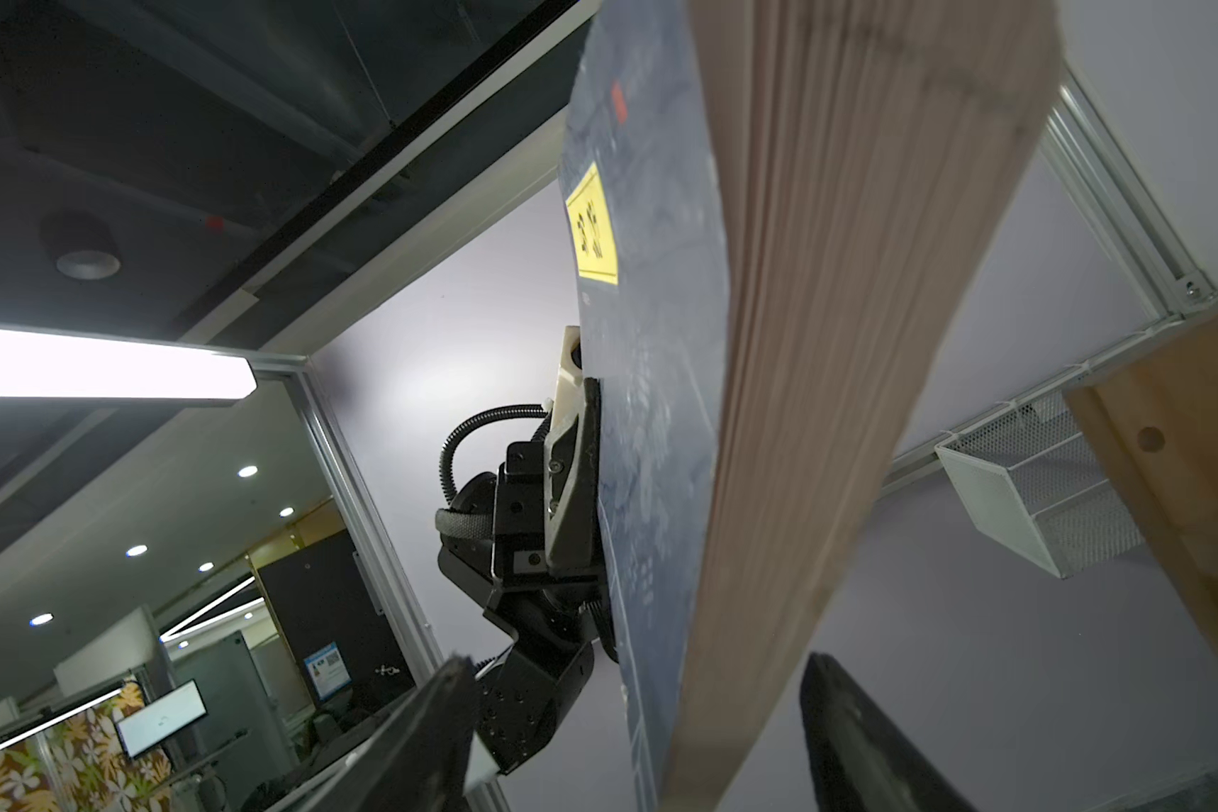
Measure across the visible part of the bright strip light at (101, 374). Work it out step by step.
True span ~ 6.2 cm
Edges: (100, 399), (103, 339)
Apparent span = sqrt((103 - 100)**2 + (399 - 339)**2) = 60 px
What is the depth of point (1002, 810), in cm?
53.8
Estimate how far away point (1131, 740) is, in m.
0.514
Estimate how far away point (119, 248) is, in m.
1.798
